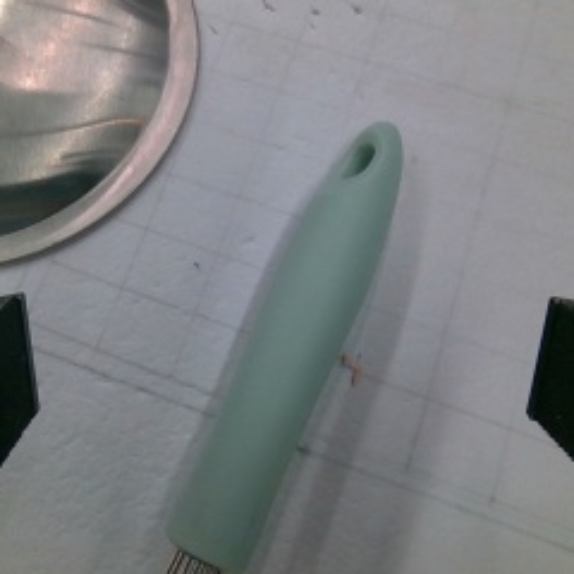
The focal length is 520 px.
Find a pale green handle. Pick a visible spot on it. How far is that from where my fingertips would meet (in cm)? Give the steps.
Where the fingertips would meet: pixel (277, 316), depth ≈ 11.2 cm
Pale green handle: pixel (319, 285), depth ≈ 14.1 cm
Forward = object depth - fingertip depth = 14.1 - 11.2 = 2.9 cm
Right of the fingertips ≈ 1.4 cm
Down from the fingertips ≈ -0.7 cm
Total distance = √(forward² + right² + down²) = √(2.9² + 1.4² + (-0.7)²) = 3.3 cm
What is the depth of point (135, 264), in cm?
15.7
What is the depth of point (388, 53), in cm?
17.1
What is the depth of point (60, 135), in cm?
16.5
